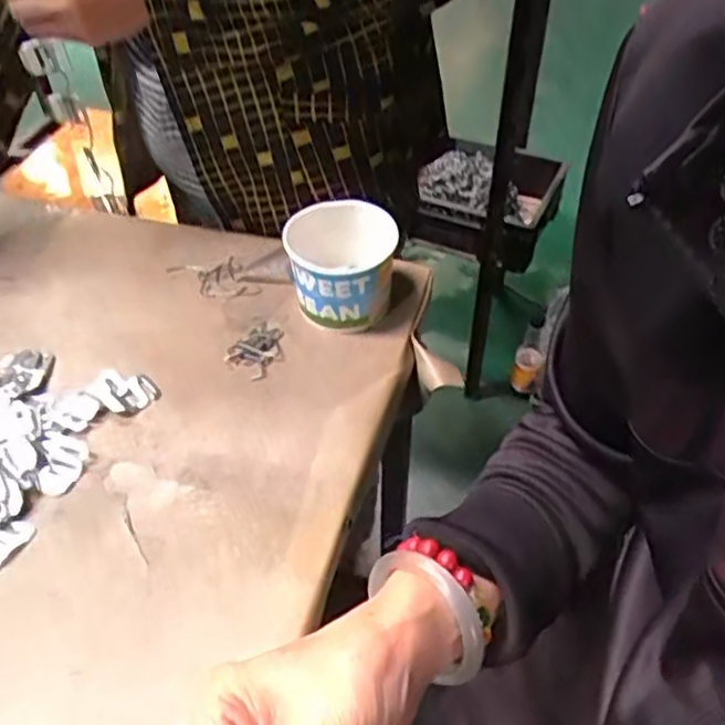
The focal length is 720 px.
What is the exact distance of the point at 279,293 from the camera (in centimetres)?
64.3

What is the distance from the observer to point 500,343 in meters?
1.53

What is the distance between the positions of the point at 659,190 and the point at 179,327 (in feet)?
1.57

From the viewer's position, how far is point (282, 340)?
0.60 metres

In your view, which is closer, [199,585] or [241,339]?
[199,585]

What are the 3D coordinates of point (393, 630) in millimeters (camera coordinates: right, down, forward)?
(13, 108, 289)

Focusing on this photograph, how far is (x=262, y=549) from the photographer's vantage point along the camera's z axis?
46.8cm

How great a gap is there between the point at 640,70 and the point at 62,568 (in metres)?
0.43

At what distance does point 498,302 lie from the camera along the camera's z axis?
1.50m

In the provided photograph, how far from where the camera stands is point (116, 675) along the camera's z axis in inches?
16.41

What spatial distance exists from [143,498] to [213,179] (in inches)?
13.02

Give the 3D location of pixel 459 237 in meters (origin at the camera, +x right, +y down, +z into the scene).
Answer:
(0.188, -0.244, 1.395)

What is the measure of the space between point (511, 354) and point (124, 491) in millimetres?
1175

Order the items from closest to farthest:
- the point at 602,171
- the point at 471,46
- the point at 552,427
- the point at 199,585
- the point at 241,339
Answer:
the point at 602,171
the point at 552,427
the point at 199,585
the point at 241,339
the point at 471,46

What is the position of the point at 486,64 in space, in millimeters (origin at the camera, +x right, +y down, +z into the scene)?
(181, -433, 1042)

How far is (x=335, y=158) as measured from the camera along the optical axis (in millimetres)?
668

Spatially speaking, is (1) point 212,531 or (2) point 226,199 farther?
(2) point 226,199

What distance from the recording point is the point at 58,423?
1.765 feet

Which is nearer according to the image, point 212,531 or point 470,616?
point 470,616

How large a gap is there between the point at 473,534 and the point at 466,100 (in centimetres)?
85.1

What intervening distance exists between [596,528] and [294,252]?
0.32 meters

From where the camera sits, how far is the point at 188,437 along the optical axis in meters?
0.53

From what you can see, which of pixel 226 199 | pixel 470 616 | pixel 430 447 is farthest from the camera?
pixel 430 447
